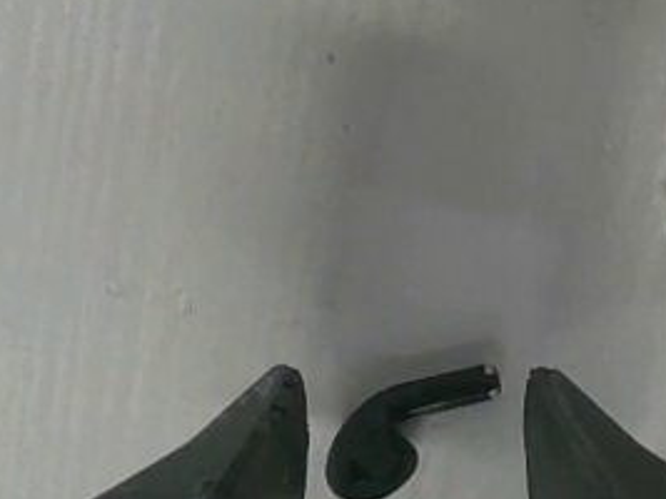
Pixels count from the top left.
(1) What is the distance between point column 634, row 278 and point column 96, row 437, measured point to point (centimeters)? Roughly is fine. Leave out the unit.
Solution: 10
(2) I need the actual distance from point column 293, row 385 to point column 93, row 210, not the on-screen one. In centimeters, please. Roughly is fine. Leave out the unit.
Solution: 5
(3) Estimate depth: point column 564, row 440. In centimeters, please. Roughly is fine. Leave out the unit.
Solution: 11
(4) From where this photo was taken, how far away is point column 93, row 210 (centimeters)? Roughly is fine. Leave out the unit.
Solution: 17
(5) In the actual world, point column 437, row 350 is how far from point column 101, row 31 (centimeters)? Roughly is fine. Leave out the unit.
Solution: 7
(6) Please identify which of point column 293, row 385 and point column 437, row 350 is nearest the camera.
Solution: point column 293, row 385
